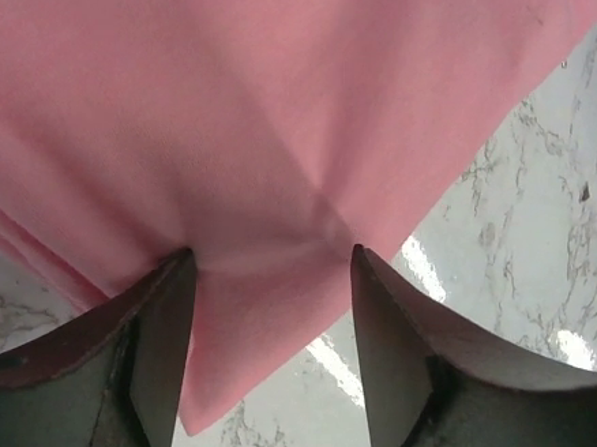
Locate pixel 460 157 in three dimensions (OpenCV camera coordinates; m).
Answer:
(0.059, -0.025, 0.198)

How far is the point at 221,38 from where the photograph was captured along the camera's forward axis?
0.428 ft

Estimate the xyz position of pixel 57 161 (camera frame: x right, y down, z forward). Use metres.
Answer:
(-0.054, -0.014, 0.117)

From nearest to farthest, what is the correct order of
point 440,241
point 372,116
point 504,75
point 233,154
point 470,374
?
point 470,374
point 233,154
point 372,116
point 504,75
point 440,241

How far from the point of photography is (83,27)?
4.44 inches

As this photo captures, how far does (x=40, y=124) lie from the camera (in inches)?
4.43

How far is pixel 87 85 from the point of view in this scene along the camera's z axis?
0.379 ft

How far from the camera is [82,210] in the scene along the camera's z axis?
12.3 centimetres

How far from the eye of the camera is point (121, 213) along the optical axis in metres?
0.129

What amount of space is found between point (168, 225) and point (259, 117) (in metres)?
0.037

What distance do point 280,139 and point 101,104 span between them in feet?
0.158

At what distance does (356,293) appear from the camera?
0.486 feet

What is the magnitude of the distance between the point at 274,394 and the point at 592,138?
0.236m

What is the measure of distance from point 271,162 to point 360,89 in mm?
37

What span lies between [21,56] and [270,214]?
74 millimetres

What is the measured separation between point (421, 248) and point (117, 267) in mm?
136

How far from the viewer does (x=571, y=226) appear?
1.028 ft

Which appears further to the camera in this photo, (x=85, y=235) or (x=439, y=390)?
(x=85, y=235)

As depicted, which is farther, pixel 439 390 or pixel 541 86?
pixel 541 86

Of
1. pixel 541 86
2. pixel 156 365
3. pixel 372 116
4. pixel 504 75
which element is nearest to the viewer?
pixel 156 365

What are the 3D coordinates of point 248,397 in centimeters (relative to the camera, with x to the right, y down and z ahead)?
(-1.7, 5.9, 18.5)

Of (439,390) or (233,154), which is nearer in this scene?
(439,390)

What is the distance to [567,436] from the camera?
0.159ft
